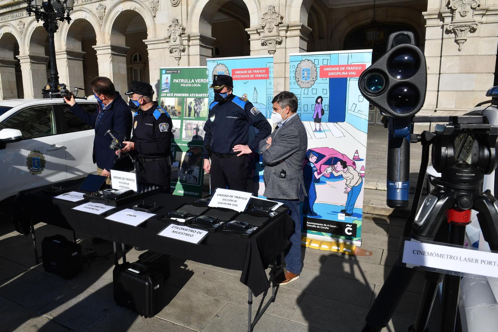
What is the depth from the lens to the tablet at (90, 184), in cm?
330.3
